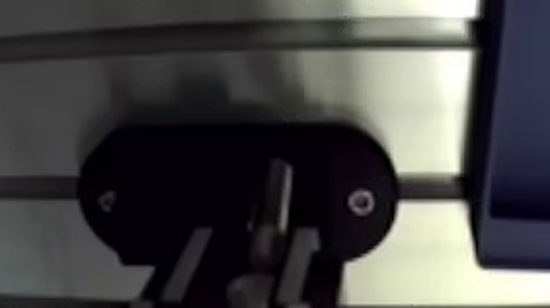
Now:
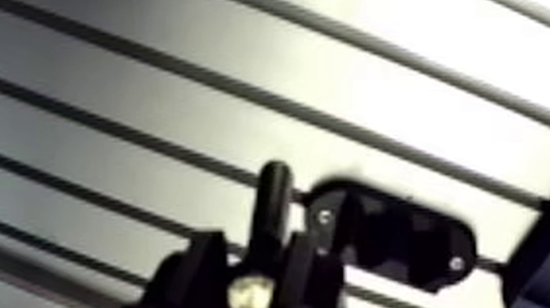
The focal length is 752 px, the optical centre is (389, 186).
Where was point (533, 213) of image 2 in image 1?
[465, 55]
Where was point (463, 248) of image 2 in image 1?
[365, 170]
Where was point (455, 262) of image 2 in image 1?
[357, 200]
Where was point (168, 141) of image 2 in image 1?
out of view
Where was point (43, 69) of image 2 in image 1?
out of view
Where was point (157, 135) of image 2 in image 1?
out of view
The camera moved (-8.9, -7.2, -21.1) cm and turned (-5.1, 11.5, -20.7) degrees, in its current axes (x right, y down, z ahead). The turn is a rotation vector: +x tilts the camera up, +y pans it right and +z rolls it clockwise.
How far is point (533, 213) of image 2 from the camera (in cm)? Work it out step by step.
Match in image 1: (465, 55)
Lens distortion: small
With the camera's turn undone = (465, 55) rotated by (5.1, -11.5, 20.7) degrees = (371, -4)
Shift in y = -4 - 213 = -217 px
Pixels from centre = -4 - 186 = -190 px
Depth = (focal length · move down - pixels from centre · move ahead) / shift = (752 · (-7.2) - (-190) · (-21.1)) / (-217) = (-5414.4 - 4009) / (-217) = -9423.4 / (-217) = 43.4 cm
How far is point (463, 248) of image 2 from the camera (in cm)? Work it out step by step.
Match in image 1: (365, 170)
Lens distortion: small
With the camera's turn undone = (365, 170) rotated by (5.1, -11.5, 20.7) degrees = (233, 67)
Shift in x = 233 - 463 = -230 px
Pixels from centre = 233 - 389 = -156 px
Depth = (focal length · move right - pixels from centre · move ahead) / shift = (752 · (-8.9) - (-156) · (-21.1)) / (-230) = (-6692.8 - 3291.6) / (-230) = -9984.4 / (-230) = 43.4 cm
